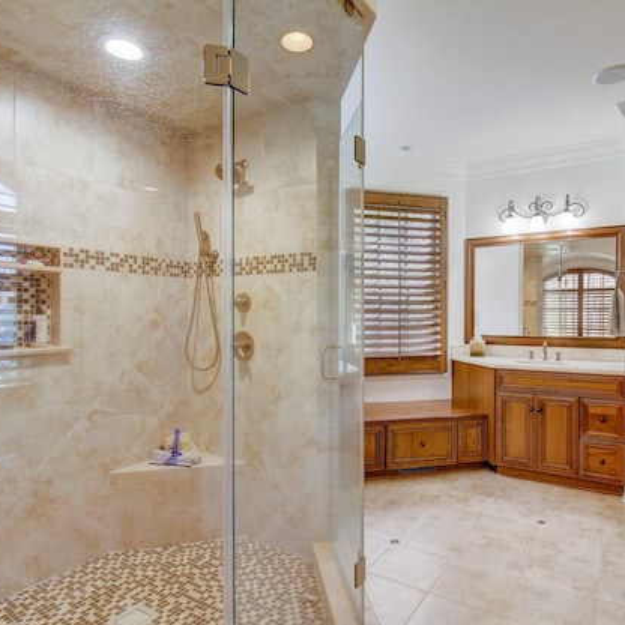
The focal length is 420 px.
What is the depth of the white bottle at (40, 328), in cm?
206.4
